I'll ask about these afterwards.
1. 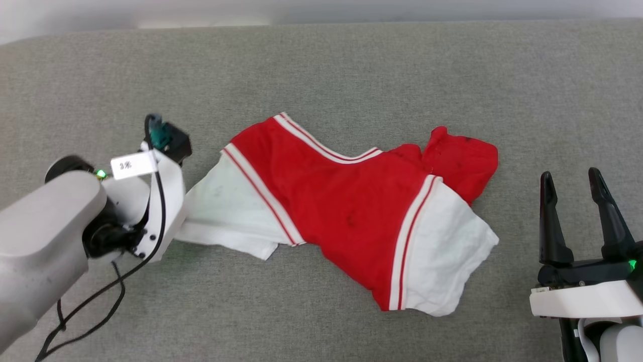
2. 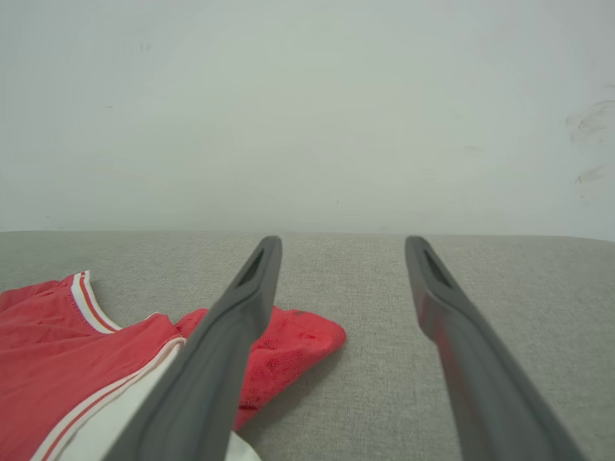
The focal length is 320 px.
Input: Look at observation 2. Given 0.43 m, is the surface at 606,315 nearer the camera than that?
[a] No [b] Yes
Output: [b] Yes
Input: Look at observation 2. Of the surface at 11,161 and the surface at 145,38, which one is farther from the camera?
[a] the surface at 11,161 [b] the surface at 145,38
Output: [a] the surface at 11,161
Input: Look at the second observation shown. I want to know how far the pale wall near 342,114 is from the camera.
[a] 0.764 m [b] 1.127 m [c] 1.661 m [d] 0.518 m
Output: [d] 0.518 m
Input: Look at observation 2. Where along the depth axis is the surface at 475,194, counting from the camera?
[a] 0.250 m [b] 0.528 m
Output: [b] 0.528 m
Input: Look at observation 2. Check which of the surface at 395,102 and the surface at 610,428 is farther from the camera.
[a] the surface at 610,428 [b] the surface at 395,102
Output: [b] the surface at 395,102
